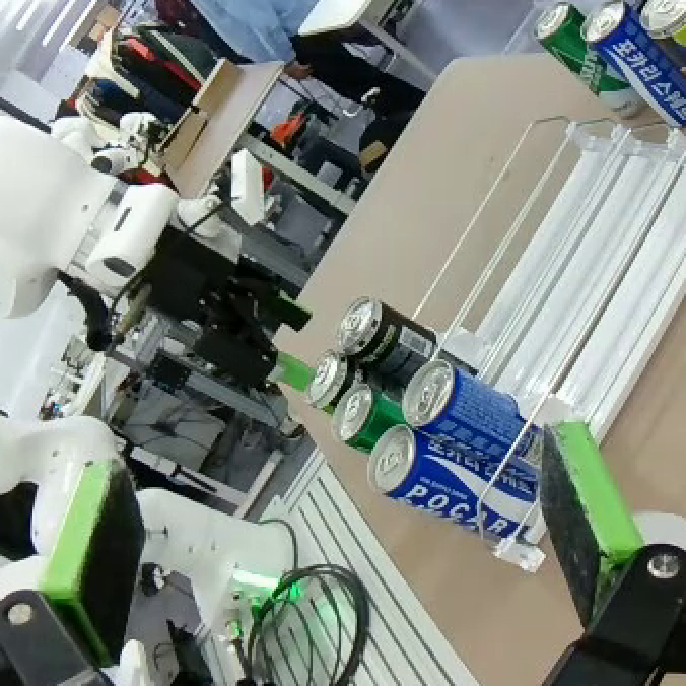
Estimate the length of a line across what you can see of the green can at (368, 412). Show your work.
Actual size ≈ 5.3 cm
Edges: (337, 438), (388, 398)
Apparent size = √((388 − 337)² + (438 − 398)²) = 65 px
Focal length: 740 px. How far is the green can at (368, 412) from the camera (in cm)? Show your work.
Distance = focal length × actual size / apparent size = 740 × 5.3 / 65 = 60.3 cm
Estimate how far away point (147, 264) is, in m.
0.535
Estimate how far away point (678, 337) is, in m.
0.540
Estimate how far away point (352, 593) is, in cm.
89.5
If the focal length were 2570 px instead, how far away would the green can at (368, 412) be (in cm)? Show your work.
Distance = focal length × actual size / apparent size = 2570 × 5.3 / 65 = 209.6 cm
